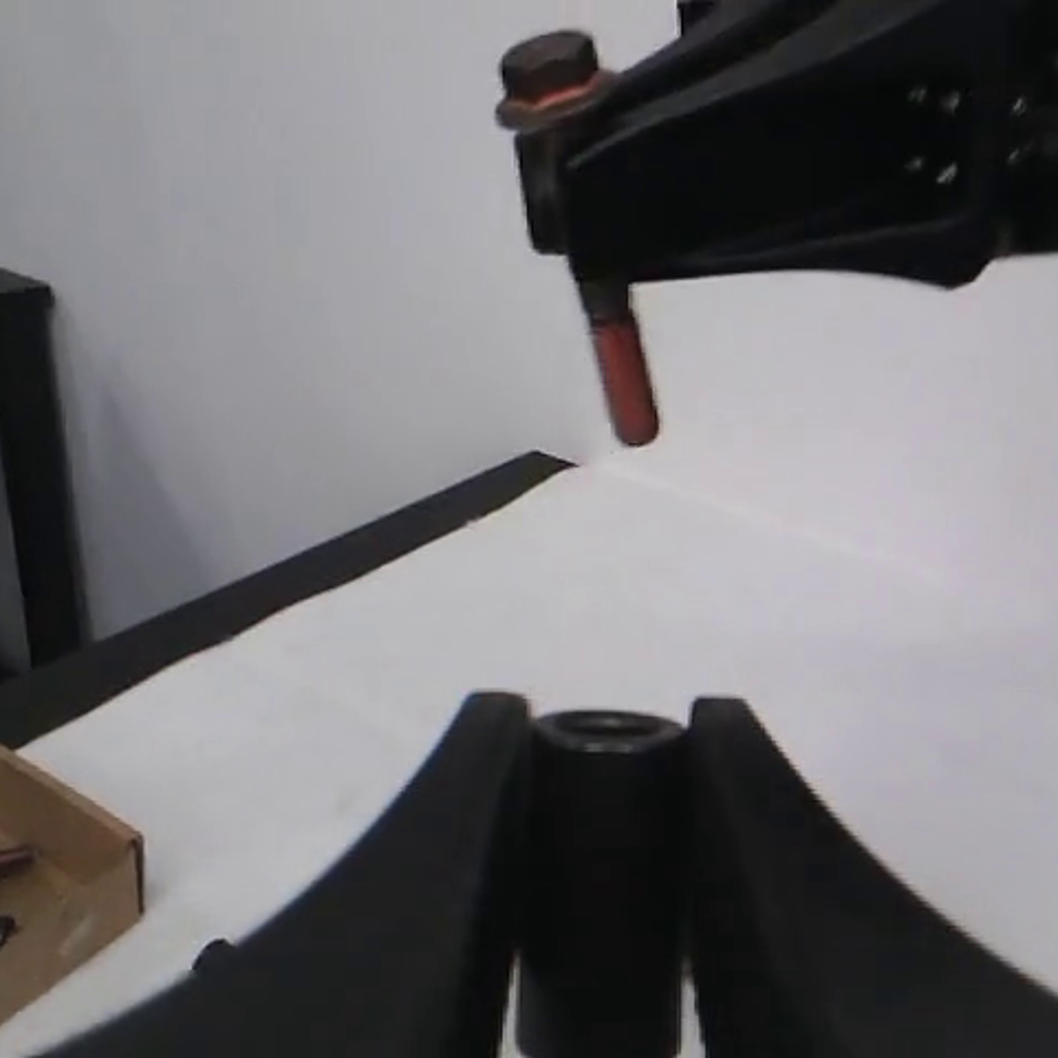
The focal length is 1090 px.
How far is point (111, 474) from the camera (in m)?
1.42
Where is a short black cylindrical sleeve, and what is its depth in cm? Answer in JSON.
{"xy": [605, 880], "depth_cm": 10.3}
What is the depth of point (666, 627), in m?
0.71
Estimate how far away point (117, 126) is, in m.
1.18
